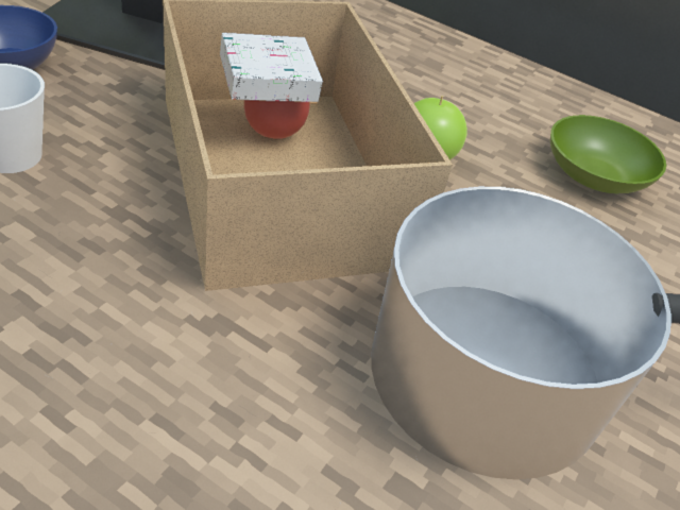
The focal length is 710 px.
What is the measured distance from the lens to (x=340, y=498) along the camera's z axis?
19.20 inches

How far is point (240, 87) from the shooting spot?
68.1 cm

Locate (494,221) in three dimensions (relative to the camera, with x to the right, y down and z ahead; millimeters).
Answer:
(131, -28, 602)

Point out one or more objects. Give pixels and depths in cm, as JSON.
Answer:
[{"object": "cup", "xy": [5, 128], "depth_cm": 64.1}, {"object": "bowl", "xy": [606, 154], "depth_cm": 85.1}, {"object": "pot", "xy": [527, 321], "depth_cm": 63.2}]

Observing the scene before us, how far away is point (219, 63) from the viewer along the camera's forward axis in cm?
79.3

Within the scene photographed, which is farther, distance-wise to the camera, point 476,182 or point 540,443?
point 476,182

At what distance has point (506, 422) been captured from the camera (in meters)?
0.469

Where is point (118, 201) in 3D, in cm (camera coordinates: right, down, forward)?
(-20.9, -5.1, 67.6)

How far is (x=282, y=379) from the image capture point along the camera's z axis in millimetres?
553

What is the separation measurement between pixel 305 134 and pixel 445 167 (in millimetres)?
253

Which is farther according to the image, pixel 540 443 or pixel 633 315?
pixel 633 315

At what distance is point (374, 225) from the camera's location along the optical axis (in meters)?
0.611

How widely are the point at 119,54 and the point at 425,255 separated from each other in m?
0.487

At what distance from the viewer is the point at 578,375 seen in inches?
23.38

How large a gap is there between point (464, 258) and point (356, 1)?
0.602 metres

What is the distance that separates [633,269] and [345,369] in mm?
237

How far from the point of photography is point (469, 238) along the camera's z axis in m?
0.612

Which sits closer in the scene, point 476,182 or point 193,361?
point 193,361
